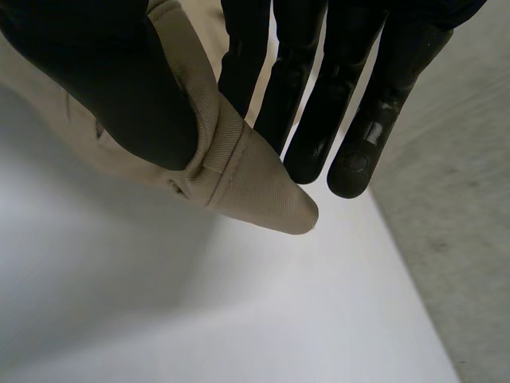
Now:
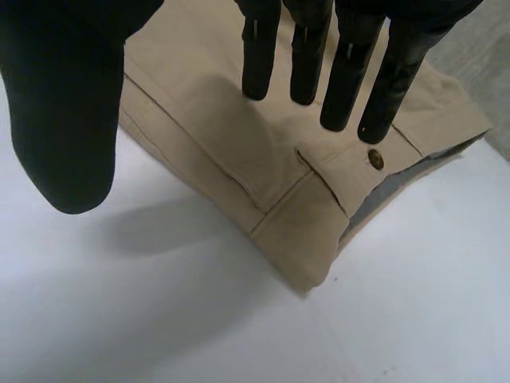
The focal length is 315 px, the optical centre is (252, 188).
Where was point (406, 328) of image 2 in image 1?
[223, 355]
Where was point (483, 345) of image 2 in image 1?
out of view
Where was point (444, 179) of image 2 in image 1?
[323, 242]
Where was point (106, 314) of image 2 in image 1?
out of view
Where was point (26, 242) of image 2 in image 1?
out of view
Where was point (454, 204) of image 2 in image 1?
[321, 265]
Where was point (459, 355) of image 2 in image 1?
out of view
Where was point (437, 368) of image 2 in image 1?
out of view
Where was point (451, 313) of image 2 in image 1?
[270, 353]
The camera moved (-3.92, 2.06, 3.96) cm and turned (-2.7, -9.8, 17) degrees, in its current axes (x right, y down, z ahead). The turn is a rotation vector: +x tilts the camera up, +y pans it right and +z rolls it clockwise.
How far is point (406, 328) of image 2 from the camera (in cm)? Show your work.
Same point in image 1: (223, 355)
Lens distortion: small
With the camera's turn undone = (223, 355) rotated by (2.7, 9.8, -17) degrees = (324, 332)
Disparity in x = 324 - 406 = -82 px
Pixels from centre = 324 - 252 = 72 px
Depth = (focal length * move right - pixels from centre * move ahead) / disparity = (315 * (-3.92) - 72 * 3.96) / (-82) = (-1234.8 - 285.12) / (-82) = -1519.92 / (-82) = 18.5 cm
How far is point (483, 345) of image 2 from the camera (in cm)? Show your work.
Same point in image 1: out of view, so can't triangulate
Depth ~ 20.0 cm
